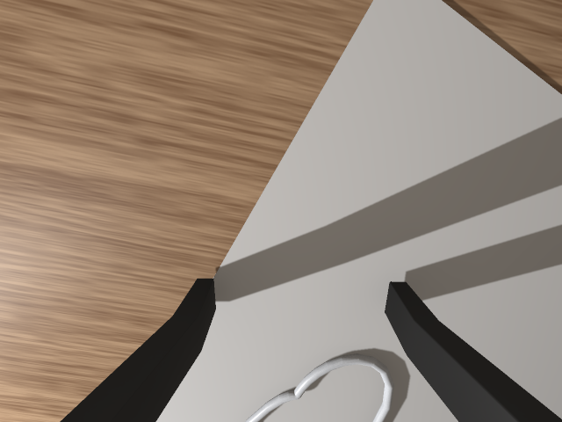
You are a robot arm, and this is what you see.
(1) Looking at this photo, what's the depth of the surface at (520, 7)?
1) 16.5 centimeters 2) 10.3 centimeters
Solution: 2)
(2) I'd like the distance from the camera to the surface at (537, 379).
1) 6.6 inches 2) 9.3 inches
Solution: 1)
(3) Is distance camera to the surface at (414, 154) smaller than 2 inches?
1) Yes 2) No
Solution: 2)
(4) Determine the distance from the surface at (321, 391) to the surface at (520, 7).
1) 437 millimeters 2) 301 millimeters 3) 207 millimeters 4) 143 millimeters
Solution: 3)
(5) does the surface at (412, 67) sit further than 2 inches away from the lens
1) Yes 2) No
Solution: 1)
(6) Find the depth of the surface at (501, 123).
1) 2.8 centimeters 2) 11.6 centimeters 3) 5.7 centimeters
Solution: 2)
